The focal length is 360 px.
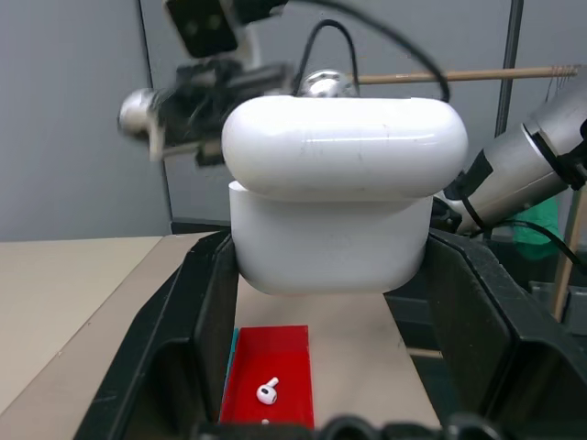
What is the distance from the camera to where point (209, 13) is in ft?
0.662

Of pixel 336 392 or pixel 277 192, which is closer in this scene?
pixel 277 192

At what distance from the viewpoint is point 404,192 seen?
0.077m

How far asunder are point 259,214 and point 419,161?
0.122 ft

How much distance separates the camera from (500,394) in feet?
0.208

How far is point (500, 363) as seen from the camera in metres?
0.061

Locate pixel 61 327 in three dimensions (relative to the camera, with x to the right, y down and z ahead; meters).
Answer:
(-0.274, 0.126, 0.423)

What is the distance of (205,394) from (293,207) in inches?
1.69

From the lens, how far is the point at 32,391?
1.089ft

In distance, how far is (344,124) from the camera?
0.072 m

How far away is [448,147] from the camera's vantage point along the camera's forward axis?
0.236 feet

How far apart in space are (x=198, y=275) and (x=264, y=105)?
0.037 meters

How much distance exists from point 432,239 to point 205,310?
0.057 m

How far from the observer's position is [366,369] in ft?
1.064

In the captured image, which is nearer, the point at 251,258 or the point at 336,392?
the point at 251,258

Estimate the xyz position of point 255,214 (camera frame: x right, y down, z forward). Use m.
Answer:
(-0.009, -0.002, 0.086)

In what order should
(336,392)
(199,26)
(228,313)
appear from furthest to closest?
(336,392) → (199,26) → (228,313)

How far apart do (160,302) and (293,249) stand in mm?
34

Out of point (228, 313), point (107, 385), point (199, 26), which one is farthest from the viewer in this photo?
point (199, 26)

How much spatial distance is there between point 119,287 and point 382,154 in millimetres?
523

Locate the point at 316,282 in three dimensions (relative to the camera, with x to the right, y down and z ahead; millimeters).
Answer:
(6, 16, 92)

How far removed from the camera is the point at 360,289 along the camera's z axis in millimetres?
93

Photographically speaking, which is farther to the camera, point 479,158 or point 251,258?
point 479,158
